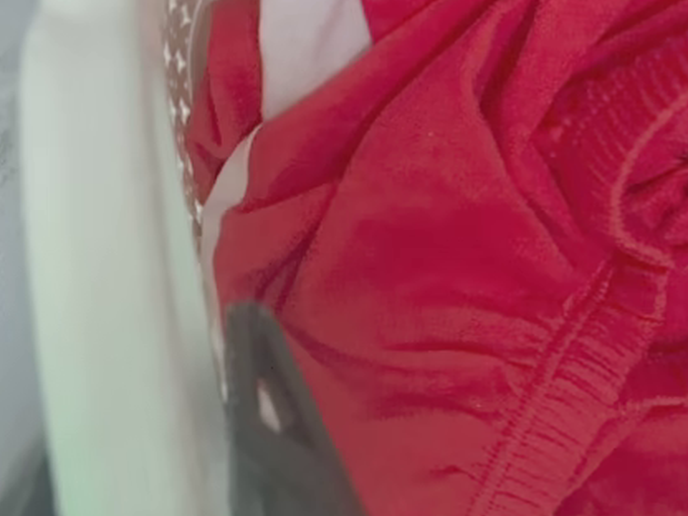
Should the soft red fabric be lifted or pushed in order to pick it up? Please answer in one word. Lifted
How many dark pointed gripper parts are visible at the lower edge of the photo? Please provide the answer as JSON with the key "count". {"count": 1}
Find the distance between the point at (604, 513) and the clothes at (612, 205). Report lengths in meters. 0.107 m.
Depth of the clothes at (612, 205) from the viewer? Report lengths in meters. 0.214 m.
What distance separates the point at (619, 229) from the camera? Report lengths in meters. 0.218 m.
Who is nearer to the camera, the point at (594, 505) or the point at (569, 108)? The point at (569, 108).
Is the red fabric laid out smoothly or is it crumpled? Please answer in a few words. It is crumpled.
